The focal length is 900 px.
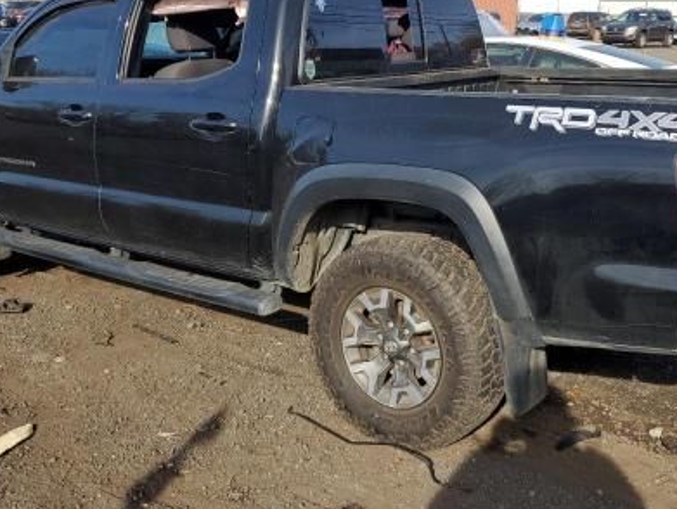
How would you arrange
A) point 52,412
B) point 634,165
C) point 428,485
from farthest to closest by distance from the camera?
point 52,412
point 428,485
point 634,165

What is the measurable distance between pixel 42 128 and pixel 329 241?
1.81m

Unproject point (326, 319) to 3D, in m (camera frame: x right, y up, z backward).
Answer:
(-0.05, -0.27, -3.83)

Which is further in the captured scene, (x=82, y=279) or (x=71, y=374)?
(x=82, y=279)

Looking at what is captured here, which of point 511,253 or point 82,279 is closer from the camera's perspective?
point 511,253

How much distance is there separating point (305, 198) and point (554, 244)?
3.47ft

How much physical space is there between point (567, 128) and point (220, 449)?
190cm

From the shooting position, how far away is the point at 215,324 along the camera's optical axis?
5.14 m

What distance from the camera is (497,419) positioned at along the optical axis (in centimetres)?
401

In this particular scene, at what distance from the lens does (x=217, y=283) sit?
4.27 m

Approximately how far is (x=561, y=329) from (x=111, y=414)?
2.04 meters

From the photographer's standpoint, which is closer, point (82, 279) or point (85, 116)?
point (85, 116)

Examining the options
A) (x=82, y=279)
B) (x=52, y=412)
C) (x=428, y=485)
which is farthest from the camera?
(x=82, y=279)

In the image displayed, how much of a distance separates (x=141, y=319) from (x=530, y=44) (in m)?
5.16

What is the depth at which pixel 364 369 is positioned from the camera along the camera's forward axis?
3774 mm

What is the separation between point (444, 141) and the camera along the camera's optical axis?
3315 mm

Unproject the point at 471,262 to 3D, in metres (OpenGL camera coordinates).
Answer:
(0.52, -0.03, -3.52)

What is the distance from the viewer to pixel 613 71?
492cm

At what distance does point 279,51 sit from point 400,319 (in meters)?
1.24

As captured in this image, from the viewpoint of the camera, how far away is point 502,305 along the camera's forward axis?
3.31 meters

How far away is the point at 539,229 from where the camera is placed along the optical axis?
10.3 ft

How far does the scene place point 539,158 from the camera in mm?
3079

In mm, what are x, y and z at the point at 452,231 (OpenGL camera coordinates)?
(461, 95, -3630)
